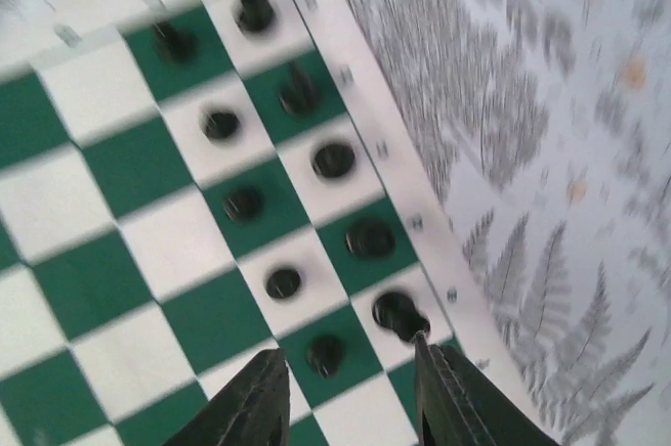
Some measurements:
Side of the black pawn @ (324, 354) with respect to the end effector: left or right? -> Left
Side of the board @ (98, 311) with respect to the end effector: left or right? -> Left
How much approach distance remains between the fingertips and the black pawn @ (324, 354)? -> About 7.4 centimeters
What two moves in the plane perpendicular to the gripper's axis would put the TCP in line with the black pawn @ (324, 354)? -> Left 1.6 centimeters and down 6.4 centimeters
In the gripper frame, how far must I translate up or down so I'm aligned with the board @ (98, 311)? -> Down 4.4 centimeters
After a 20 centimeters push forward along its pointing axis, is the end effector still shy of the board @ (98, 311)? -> No
